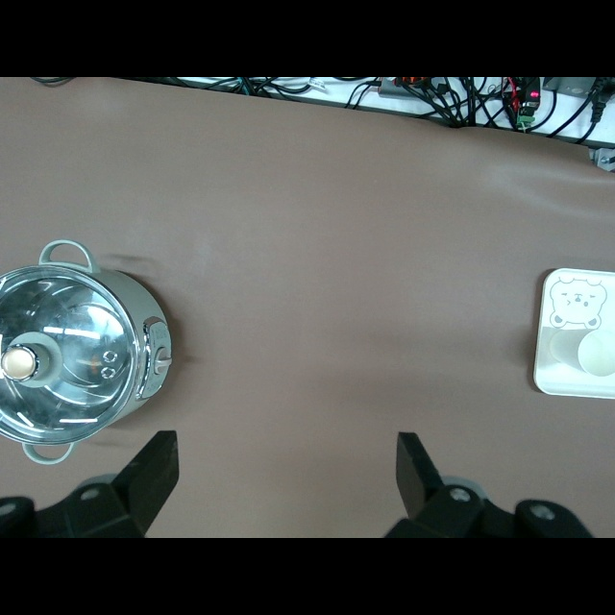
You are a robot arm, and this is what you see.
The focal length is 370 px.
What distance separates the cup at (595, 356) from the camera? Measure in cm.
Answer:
56.4
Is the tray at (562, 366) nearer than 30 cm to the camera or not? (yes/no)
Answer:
No
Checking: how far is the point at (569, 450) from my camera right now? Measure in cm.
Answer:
66.1
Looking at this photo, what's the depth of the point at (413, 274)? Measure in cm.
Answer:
63.9
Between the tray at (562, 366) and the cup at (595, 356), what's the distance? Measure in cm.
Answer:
8.8
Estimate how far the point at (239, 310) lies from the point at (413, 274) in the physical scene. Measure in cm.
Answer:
30.3
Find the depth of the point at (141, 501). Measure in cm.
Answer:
12.1
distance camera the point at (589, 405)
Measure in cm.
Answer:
66.0
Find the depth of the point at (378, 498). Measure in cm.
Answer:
65.2
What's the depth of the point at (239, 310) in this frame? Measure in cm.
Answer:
63.2
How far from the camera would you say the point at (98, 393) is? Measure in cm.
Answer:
56.0
